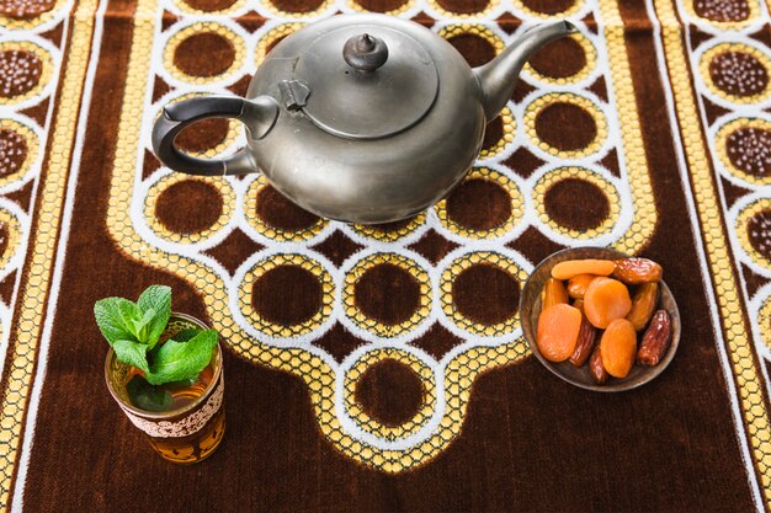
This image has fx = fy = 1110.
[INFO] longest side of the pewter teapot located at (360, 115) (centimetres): 27.5
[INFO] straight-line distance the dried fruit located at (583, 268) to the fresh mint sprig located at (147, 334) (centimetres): 30.0
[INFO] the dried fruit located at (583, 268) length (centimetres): 4.4
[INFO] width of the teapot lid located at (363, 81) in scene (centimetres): 9.8
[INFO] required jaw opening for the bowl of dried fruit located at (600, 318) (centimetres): 11.2
